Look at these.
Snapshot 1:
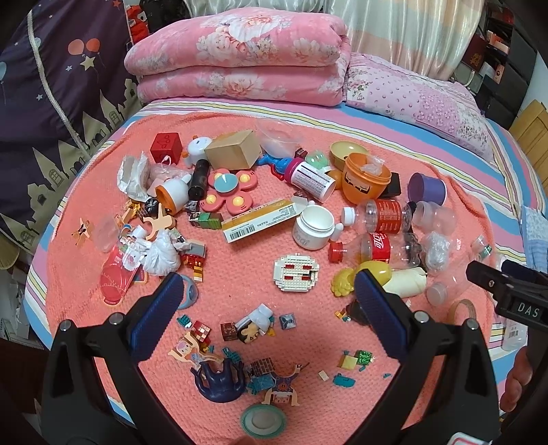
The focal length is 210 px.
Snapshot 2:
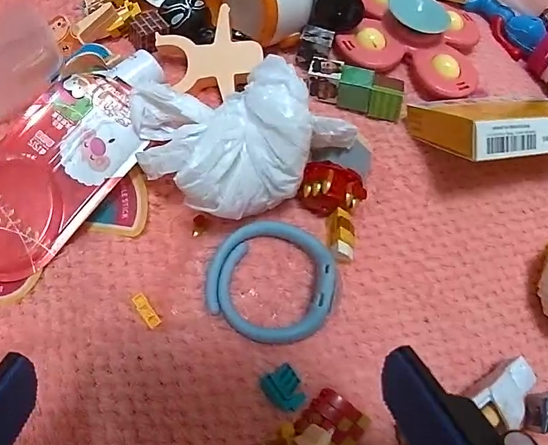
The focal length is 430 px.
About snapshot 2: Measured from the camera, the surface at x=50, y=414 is 15.6 centimetres away.
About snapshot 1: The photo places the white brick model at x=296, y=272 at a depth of 28.2 centimetres.
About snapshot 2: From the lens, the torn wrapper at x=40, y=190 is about 19.4 centimetres away.
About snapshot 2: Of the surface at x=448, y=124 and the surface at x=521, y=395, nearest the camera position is the surface at x=521, y=395.
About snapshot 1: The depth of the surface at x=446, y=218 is 32.1 centimetres.
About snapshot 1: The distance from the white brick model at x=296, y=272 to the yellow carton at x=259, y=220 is 9.0 centimetres.
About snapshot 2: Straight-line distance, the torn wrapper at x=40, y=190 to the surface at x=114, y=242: 4.8 centimetres.
